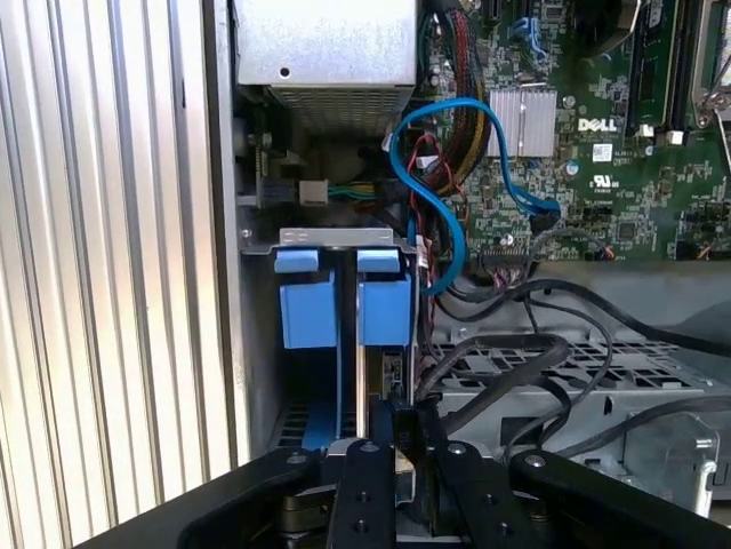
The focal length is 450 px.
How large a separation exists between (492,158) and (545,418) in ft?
0.552

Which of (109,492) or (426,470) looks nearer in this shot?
(426,470)

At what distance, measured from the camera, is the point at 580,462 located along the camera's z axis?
0.255 meters

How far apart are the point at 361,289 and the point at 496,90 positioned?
190mm

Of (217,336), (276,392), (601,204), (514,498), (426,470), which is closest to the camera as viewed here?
(514,498)

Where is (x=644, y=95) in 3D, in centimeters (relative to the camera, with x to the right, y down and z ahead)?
(17.8, -11.8, 28.5)

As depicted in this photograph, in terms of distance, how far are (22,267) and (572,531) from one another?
38.2cm

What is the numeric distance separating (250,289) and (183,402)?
0.207m

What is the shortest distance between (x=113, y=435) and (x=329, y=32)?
33.9 cm

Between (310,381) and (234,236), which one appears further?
(310,381)

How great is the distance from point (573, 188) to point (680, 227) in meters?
0.084

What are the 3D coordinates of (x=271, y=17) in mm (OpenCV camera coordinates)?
(-32, -89, 153)

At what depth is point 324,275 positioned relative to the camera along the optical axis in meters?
0.184

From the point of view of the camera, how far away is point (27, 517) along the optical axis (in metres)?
0.359

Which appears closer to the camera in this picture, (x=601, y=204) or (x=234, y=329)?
(x=234, y=329)

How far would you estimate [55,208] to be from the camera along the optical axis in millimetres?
320

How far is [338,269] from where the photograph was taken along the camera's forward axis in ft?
0.622

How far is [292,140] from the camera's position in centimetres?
21.0

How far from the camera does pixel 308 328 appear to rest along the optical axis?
0.182 metres

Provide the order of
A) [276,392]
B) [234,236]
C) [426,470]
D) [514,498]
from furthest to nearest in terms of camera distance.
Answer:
[276,392] → [234,236] → [426,470] → [514,498]

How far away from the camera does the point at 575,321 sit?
33.9 cm

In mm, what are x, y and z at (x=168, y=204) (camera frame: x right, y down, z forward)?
(-140, -55, 322)

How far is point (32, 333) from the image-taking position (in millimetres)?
336
